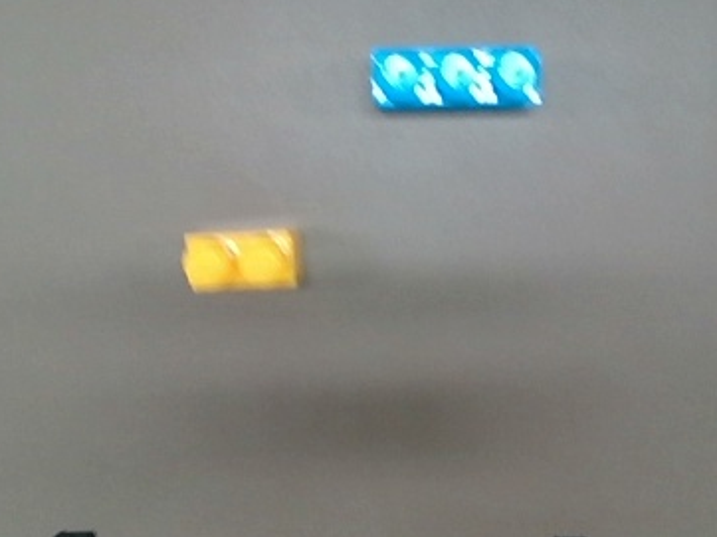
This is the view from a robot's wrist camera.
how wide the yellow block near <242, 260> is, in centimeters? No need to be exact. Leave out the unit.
3

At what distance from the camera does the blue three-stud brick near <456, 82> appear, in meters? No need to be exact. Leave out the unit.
0.42

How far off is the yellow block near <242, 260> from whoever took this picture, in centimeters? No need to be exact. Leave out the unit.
44

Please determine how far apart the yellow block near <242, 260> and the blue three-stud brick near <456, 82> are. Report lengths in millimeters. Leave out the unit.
156

